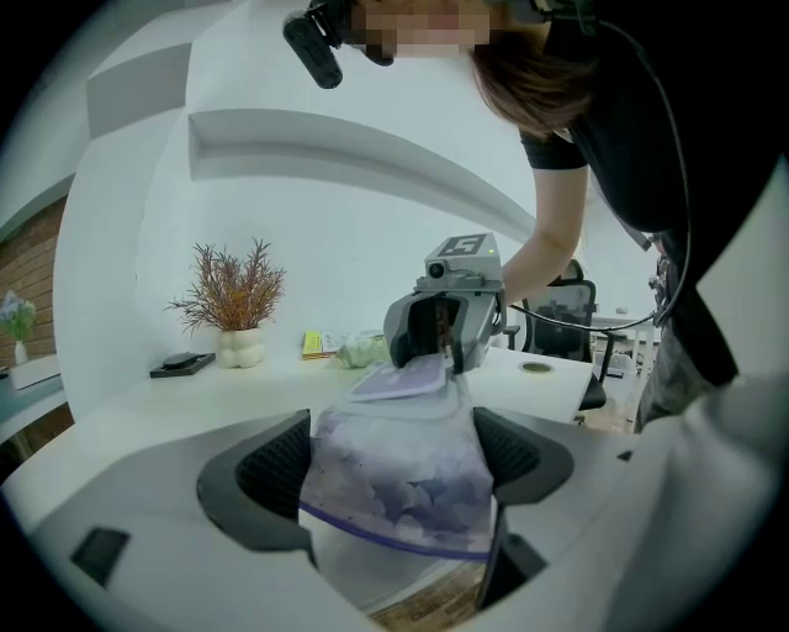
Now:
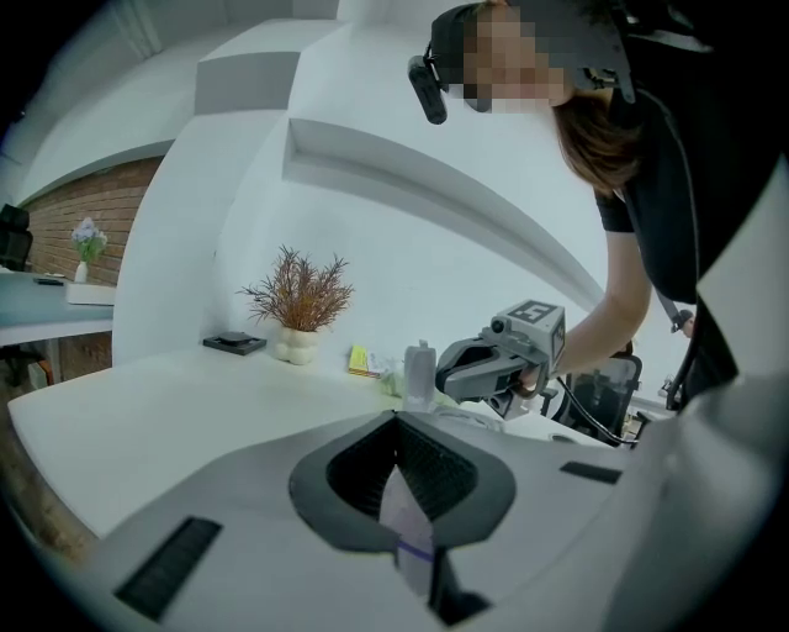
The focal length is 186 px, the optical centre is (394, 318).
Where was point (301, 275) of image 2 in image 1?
[224, 271]
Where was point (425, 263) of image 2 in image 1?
[360, 230]
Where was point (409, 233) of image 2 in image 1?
[336, 203]
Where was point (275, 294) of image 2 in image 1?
[205, 300]
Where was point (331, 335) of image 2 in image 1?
[274, 326]
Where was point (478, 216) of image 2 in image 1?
[406, 173]
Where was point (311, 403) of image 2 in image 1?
[264, 399]
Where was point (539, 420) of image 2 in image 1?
[508, 354]
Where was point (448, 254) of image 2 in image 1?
[381, 217]
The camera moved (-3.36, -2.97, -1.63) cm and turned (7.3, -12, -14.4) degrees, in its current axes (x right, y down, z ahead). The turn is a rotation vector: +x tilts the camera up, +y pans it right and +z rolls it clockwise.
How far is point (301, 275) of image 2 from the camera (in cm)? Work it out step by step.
In image 1: (224, 271)
Lens distortion: too large to triangulate
Depth by eye ≈ 36.4 cm
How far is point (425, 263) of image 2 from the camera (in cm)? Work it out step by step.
In image 1: (360, 230)
Lens distortion: small
Corrected for the turn = (360, 230) rotated by (-7.3, 12, 14.4) degrees = (418, 257)
Disparity in x = 418 - 425 = -7 px, too small to triangulate
Depth by eye ≈ 68.4 cm
